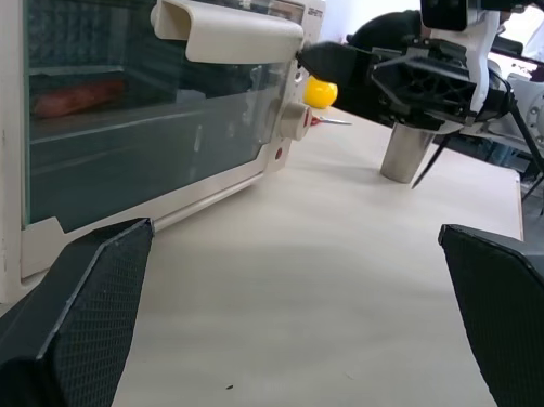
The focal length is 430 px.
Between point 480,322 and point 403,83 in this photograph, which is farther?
point 403,83

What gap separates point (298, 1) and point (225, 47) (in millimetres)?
108

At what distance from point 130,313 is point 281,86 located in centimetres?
31.2

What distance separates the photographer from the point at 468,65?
0.923 feet

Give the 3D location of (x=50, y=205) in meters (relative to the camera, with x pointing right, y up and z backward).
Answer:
(-0.109, -0.001, -0.209)

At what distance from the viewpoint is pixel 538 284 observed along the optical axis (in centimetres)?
6.8

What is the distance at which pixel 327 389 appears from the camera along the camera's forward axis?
253mm

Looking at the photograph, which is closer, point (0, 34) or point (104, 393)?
point (104, 393)

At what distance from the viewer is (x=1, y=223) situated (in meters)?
0.178

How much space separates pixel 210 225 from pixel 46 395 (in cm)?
32.4

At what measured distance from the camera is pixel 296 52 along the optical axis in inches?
12.44

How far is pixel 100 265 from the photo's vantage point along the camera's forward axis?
0.071m

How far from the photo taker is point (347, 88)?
337 mm

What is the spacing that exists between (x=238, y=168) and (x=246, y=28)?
14.8 centimetres

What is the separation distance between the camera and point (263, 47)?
27.5 centimetres

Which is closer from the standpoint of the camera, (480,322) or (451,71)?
(480,322)

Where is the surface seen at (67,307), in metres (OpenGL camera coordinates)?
(-0.030, -0.015, -0.062)
